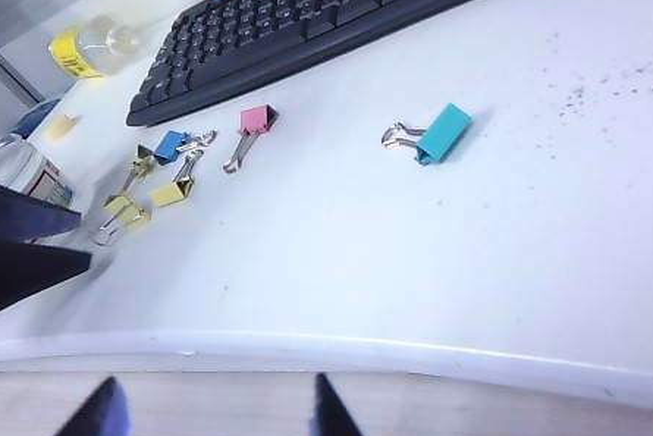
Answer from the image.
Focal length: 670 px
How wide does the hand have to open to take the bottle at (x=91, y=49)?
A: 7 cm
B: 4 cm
A
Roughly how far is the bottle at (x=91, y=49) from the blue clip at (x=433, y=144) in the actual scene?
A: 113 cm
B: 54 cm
B
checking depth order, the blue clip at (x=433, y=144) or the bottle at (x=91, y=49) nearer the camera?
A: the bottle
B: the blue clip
B
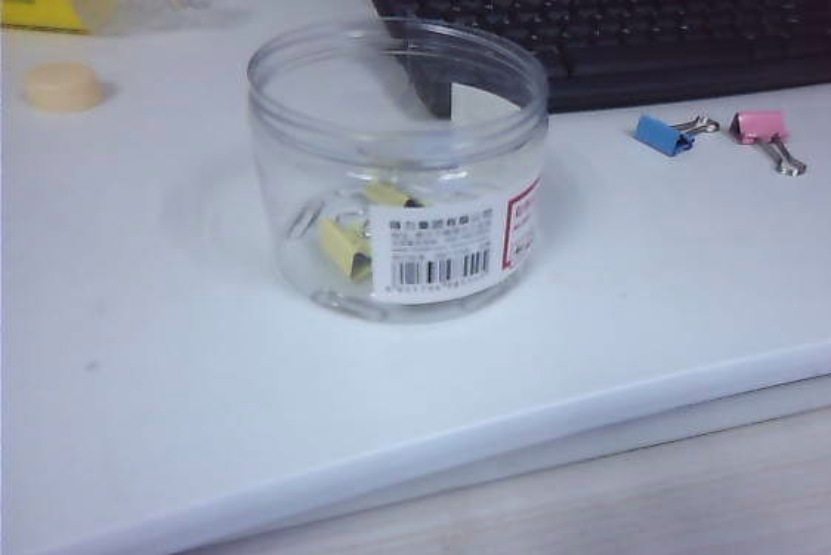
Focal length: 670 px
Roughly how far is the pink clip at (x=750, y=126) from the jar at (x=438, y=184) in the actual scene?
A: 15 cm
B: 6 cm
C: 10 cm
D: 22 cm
D
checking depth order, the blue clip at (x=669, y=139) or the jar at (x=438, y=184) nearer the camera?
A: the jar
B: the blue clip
A
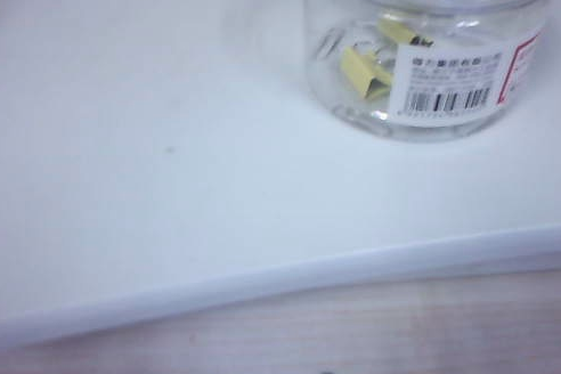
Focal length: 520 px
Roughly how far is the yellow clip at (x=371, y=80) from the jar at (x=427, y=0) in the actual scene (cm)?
4 cm
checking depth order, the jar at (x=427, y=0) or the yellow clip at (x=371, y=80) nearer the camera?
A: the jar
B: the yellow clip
A
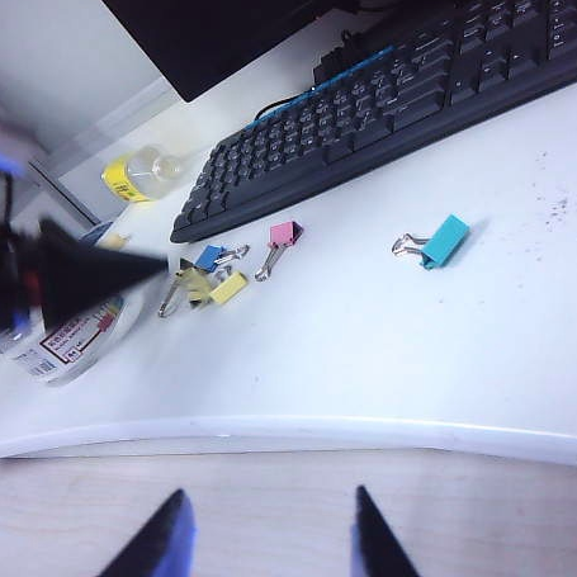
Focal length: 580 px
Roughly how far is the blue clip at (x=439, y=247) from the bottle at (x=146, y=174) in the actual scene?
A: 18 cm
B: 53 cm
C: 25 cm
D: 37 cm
B
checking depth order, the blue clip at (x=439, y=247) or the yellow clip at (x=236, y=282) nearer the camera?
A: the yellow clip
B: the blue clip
B
